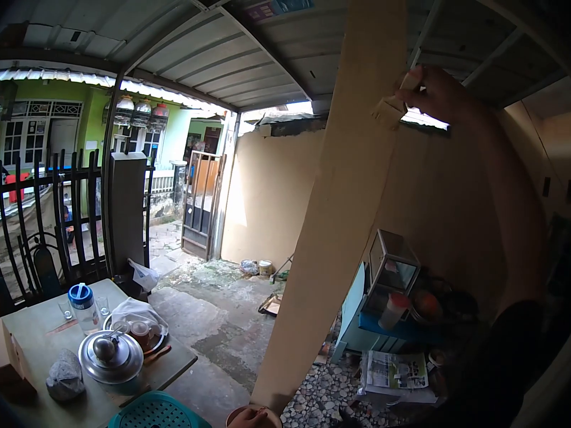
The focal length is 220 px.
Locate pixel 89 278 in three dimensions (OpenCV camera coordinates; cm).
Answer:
(-173.2, 58.9, 130.1)

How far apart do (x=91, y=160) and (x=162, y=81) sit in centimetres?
107.5

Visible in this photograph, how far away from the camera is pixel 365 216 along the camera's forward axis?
406 millimetres

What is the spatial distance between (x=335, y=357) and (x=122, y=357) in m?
1.856

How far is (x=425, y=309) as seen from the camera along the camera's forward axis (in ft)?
4.457

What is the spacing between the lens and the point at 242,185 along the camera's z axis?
329.8 centimetres

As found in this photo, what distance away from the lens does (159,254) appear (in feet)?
13.133

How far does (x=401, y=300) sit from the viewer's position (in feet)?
4.582

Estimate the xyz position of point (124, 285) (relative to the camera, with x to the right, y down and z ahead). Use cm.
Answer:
(-149.1, 68.2, 156.5)

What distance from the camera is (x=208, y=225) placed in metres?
3.822

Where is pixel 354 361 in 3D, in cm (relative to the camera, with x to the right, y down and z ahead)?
(70.7, 151.0, 179.2)

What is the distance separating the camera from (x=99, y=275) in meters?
1.419

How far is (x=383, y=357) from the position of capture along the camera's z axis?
4.646 ft

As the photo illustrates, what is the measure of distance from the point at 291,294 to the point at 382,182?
0.308 m

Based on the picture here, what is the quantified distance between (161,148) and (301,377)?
6687 millimetres

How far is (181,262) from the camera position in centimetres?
384.8

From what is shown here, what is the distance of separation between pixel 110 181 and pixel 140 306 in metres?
1.100
